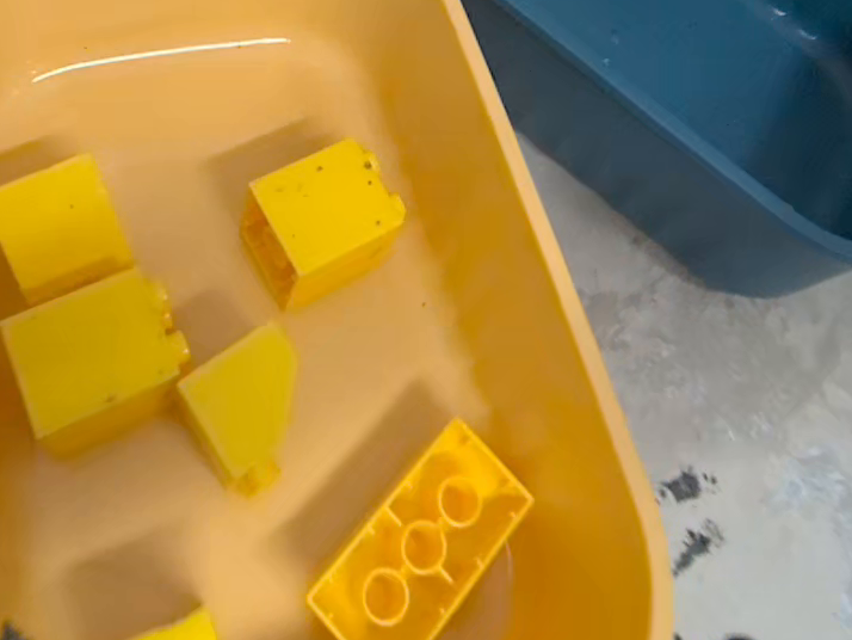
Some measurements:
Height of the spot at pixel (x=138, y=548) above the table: 0.0 cm
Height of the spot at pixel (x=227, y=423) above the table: 3.5 cm
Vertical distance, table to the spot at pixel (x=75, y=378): 3.4 cm
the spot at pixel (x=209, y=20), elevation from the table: 1.8 cm
